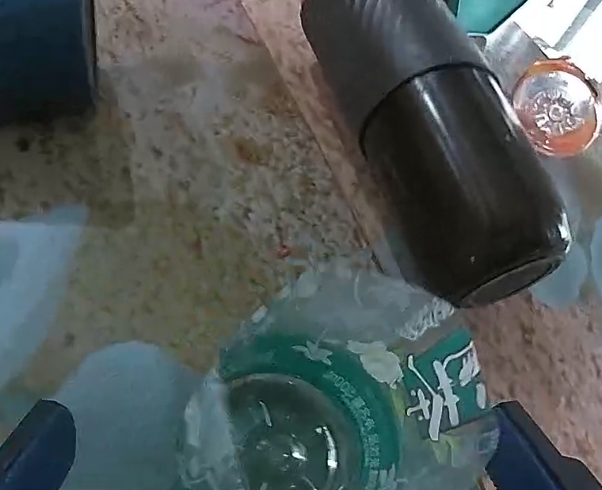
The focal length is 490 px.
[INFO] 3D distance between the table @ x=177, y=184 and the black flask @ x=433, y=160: 101 mm
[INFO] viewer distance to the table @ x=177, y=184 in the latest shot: 194 mm
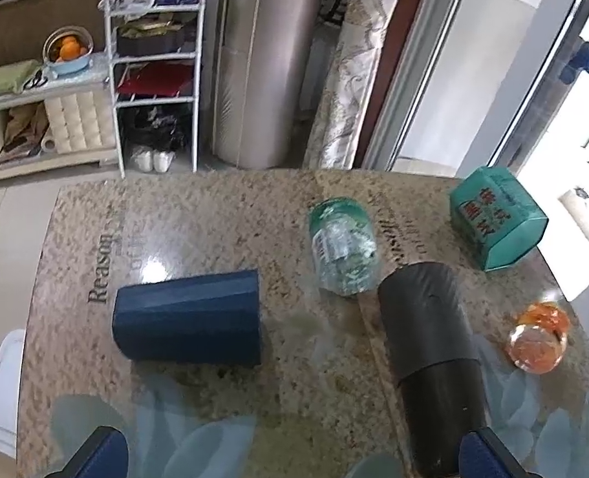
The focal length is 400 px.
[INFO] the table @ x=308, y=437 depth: 278 mm
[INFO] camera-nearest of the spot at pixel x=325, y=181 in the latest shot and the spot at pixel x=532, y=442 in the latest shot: the spot at pixel x=532, y=442 in the latest shot
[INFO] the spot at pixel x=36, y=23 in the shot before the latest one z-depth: 140 mm
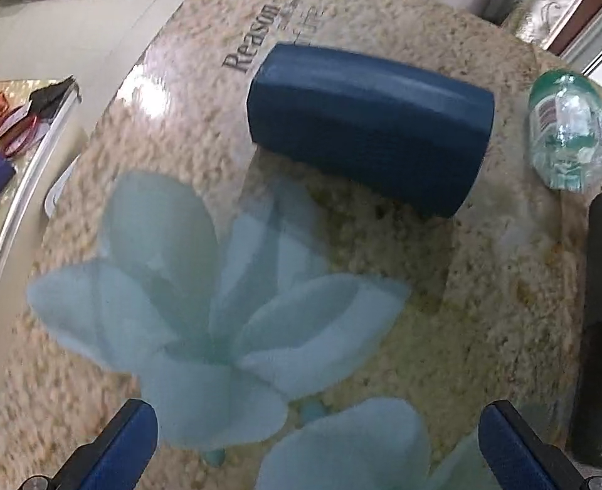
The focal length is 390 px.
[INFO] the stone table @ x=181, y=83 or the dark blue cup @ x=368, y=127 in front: the dark blue cup
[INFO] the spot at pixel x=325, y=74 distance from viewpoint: 167 mm
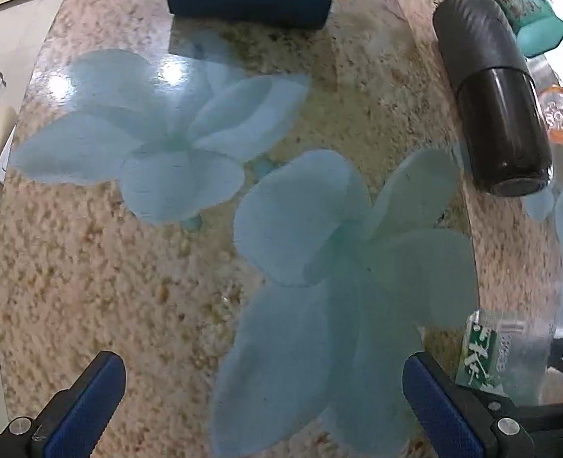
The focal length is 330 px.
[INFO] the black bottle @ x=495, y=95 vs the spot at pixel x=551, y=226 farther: the spot at pixel x=551, y=226
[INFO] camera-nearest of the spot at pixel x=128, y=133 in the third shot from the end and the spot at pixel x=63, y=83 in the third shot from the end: the spot at pixel x=63, y=83 in the third shot from the end
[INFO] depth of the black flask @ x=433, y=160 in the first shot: 176 mm
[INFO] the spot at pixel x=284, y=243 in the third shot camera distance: 196 mm
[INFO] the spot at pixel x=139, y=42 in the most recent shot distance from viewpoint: 195 mm
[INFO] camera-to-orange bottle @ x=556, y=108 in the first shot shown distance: 270 mm
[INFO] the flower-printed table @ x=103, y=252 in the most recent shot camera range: 160 mm
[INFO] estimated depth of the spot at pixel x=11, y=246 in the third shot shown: 497 mm
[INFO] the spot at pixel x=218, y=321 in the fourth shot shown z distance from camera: 165 mm
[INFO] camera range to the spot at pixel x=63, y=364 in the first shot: 142 mm
